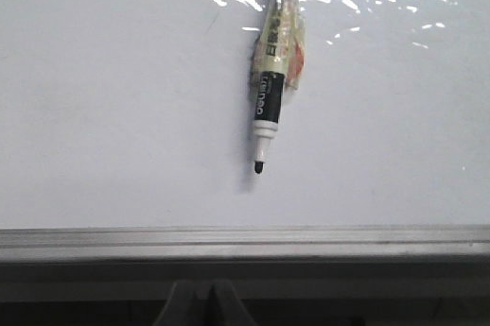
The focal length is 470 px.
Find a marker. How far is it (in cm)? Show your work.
Position in the image: (278, 56)
Edge pixels: (252, 70), (297, 76)
Apparent size = sqrt((297 - 252)**2 + (76 - 70)**2) = 45 px
Real size ~ 2.7 cm
Depth = focal length * real size / apparent size = 470 * 2.7 / 45 = 28.2 cm
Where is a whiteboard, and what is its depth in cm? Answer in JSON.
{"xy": [70, 100], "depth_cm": 28.2}
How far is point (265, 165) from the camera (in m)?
0.28
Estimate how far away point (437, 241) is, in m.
0.28
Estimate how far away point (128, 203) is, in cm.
27.8
